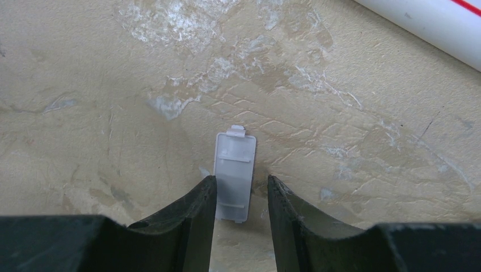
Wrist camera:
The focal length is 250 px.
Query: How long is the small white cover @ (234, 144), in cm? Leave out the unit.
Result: 6.1
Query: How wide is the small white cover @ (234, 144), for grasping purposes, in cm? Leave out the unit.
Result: 2.4
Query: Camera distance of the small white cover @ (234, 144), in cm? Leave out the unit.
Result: 14.9
